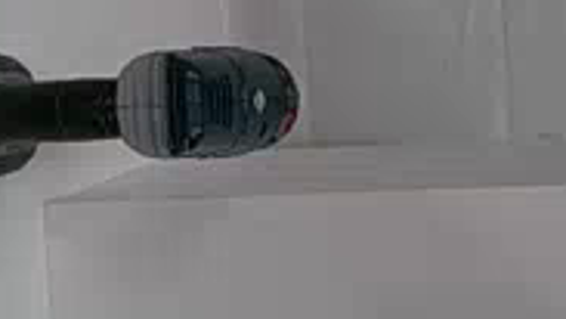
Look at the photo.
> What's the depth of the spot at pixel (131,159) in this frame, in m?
I'd estimate 0.593 meters.
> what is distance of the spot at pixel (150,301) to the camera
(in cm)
43.4 centimeters, roughly.
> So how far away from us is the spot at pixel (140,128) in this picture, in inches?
Around 10.1 inches.
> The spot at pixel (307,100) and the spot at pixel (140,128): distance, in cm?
74.3 centimeters
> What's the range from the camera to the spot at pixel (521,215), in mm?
398 millimeters from the camera.
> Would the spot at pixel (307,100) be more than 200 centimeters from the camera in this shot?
no
